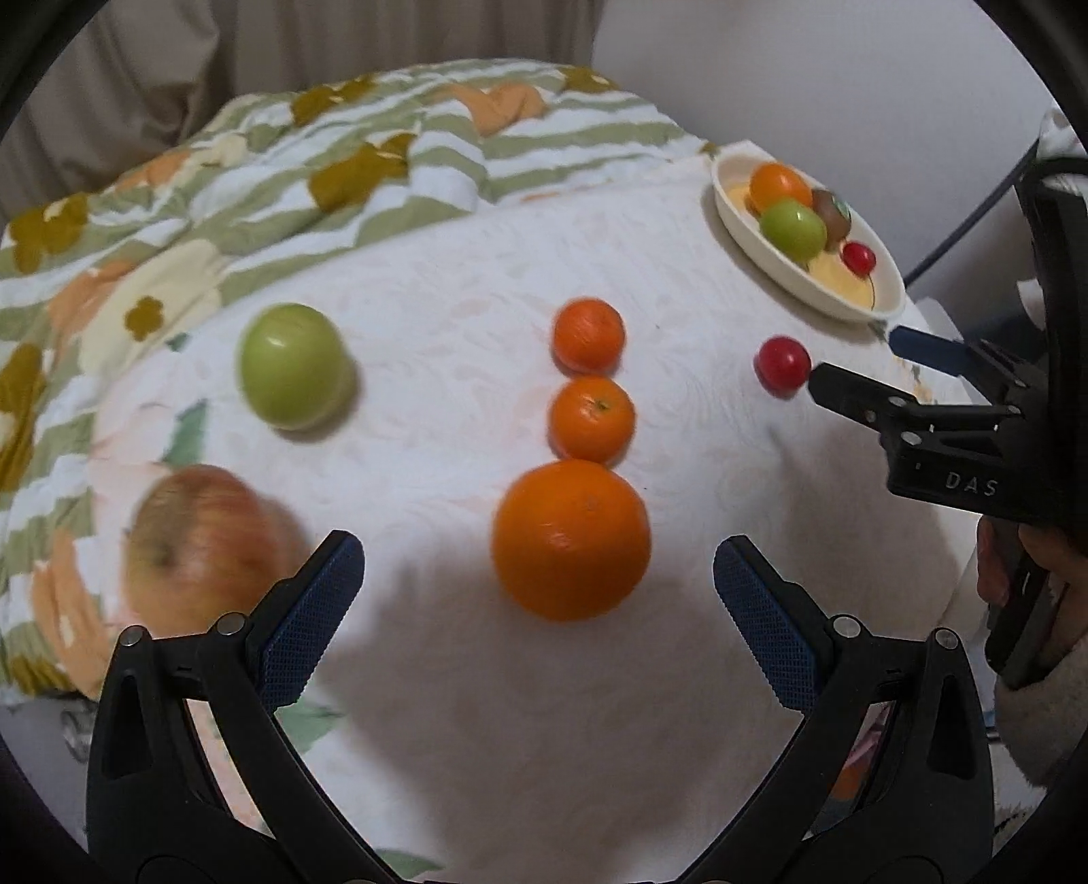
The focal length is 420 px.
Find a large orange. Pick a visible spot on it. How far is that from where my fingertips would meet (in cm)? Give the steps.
Where the fingertips would meet: at (540, 525), depth: about 13.1 cm
Large orange: at (572, 526), depth: about 12.7 cm
Ahead = object depth - fingertip depth = 12.7 - 13.1 = -0.4 cm
Right of the fingertips: about 1.0 cm
Down from the fingertips: about 0.0 cm
Total distance = sqrt(ahead^2 + right^2 + down^2) = sqrt((-0.4)^2 + 1.0^2 + 0.0^2) = 1.1 cm
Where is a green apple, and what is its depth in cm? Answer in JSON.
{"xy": [296, 369], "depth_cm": 14.4}
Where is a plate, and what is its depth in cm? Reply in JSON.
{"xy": [734, 164], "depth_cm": 29.2}
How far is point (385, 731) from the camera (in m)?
0.121
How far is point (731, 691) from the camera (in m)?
0.141
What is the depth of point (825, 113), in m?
0.536
